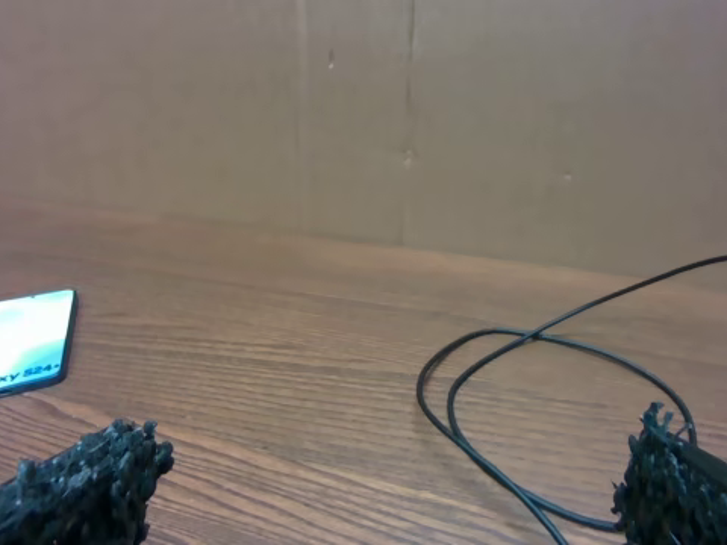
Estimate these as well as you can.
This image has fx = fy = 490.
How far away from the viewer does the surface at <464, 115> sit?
0.568 m
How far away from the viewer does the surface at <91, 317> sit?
0.501 m
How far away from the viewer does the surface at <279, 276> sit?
0.577 m
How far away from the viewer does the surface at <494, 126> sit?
0.561 m
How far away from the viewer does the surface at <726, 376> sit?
0.400 m
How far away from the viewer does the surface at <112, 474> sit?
0.083 m
